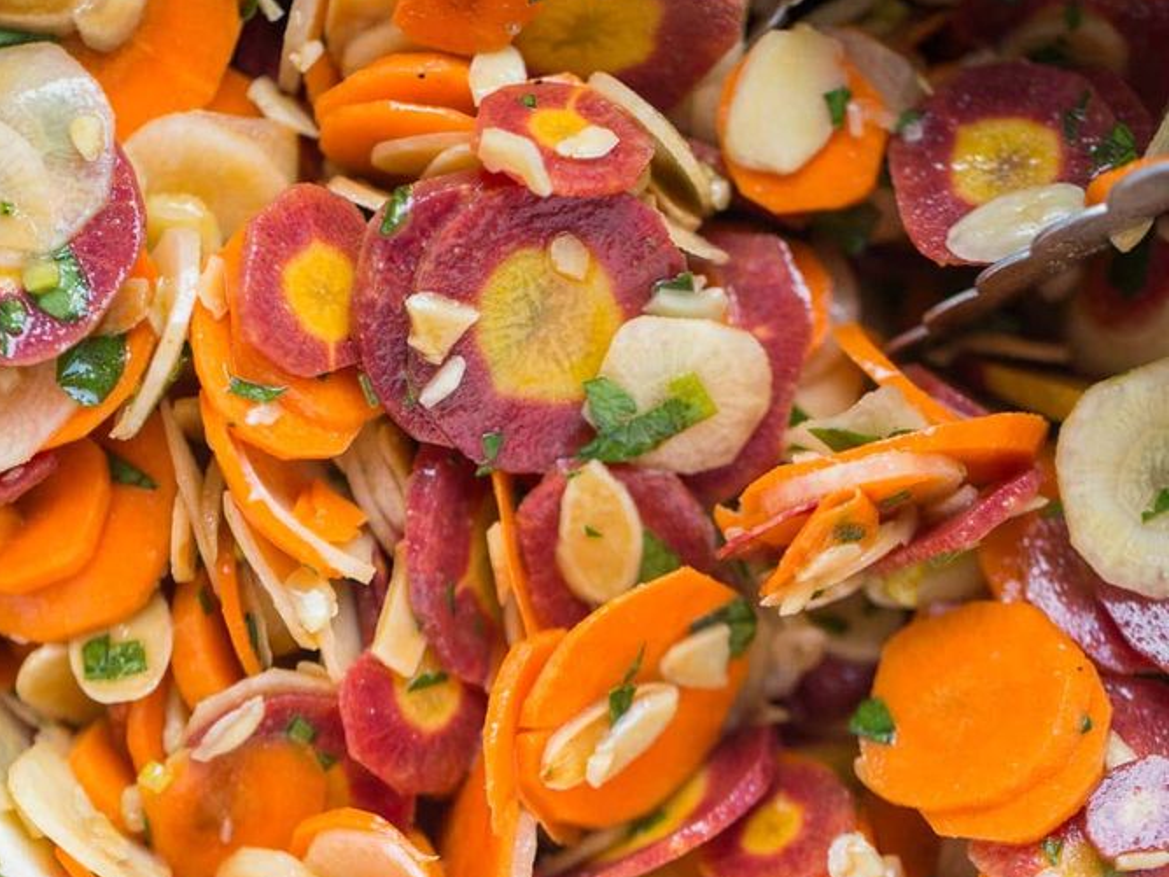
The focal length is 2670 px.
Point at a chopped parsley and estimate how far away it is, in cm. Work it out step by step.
Pixel: (641, 424)
Edge pixels: (578, 450), (713, 399)
Size in pixels = sqrt((713 - 578)^2 + (450 - 399)^2) = 144 px
Real size ≈ 1.7 cm
Depth = focal length * real size / size in pixels = 2670 * 1.7 / 144 = 31.5 cm
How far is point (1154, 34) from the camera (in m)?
0.337
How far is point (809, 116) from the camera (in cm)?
33.4
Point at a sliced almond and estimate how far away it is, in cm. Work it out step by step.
Pixel: (597, 534)
Edge pixels: (594, 461), (602, 601)
Size in pixels = sqrt((602 - 594)^2 + (601 - 461)^2) = 140 px
Real size ≈ 1.7 cm
Depth = focal length * real size / size in pixels = 2670 * 1.7 / 140 = 32.4 cm
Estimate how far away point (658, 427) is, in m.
0.325
